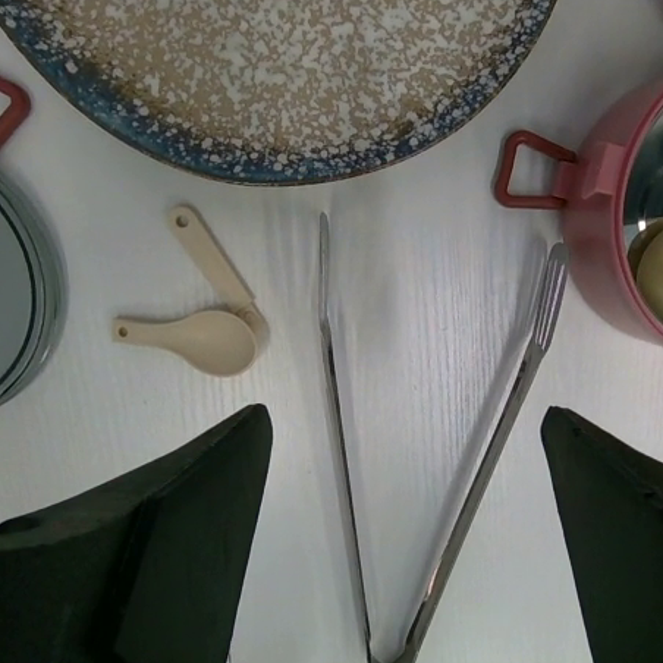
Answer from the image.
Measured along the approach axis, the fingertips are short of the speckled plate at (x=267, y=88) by one hundred eighty-four millimetres.
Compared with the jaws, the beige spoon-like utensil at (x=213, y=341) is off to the left.
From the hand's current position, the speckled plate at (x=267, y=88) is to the left.
